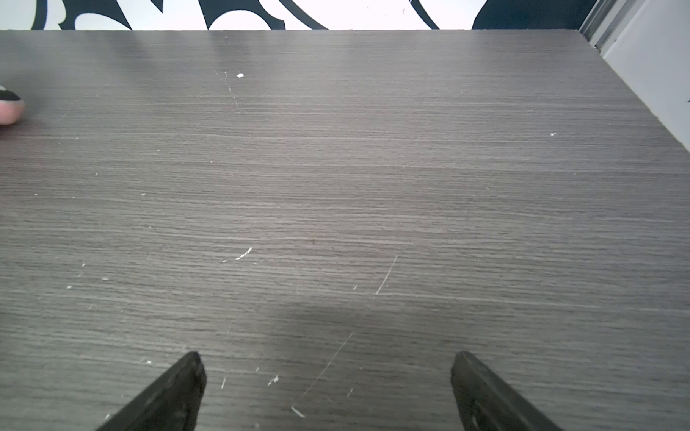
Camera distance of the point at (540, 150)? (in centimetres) 22 centimetres
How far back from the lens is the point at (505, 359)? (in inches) 5 inches
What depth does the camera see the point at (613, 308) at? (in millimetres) 149 millimetres
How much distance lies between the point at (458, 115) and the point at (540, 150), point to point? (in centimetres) 7 centimetres
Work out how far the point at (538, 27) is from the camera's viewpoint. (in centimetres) 37 centimetres
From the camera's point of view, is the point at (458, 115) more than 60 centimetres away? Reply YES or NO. NO
